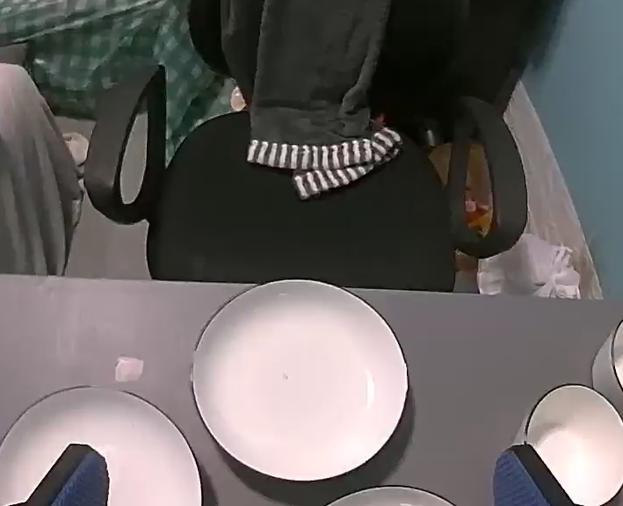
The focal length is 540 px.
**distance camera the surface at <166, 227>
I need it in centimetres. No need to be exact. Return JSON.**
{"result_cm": 79}

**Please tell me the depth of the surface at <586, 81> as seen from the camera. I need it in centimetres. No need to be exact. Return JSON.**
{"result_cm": 93}

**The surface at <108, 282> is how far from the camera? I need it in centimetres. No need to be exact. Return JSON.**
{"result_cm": 49}

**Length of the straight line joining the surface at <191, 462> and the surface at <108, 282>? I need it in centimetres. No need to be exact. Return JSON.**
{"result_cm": 20}

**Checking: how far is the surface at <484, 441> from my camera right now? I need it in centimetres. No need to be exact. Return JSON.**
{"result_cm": 44}

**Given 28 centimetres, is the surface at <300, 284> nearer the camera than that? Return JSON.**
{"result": false}

